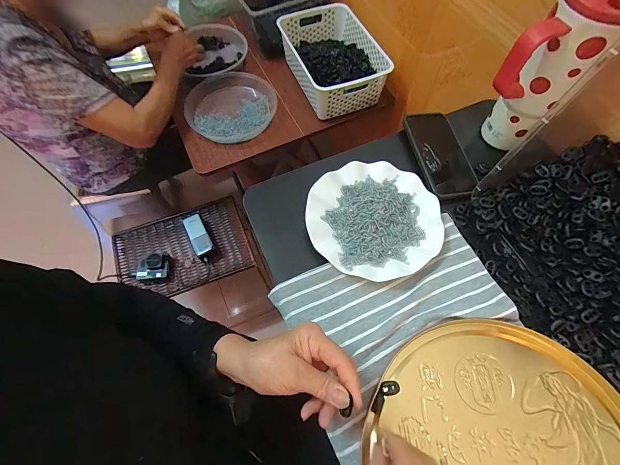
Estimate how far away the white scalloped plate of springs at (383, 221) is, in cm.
44.3
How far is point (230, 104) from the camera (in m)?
0.789
